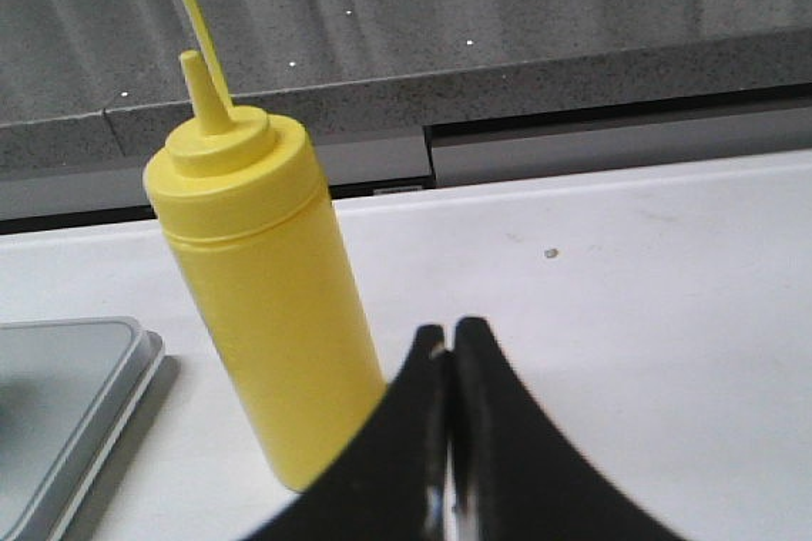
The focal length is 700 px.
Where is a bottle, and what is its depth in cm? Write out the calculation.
Pixel: (235, 184)
Edge pixels: (174, 253), (327, 187)
Size in pixels = √((327 - 174)² + (253 - 187)²) = 167 px
True size ≈ 5.9 cm
Distance from the camera = focal length · true size / size in pixels = 700 · 5.9 / 167 = 24.7 cm
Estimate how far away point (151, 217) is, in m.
0.57
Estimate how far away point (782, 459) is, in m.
0.30
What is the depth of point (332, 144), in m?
0.53
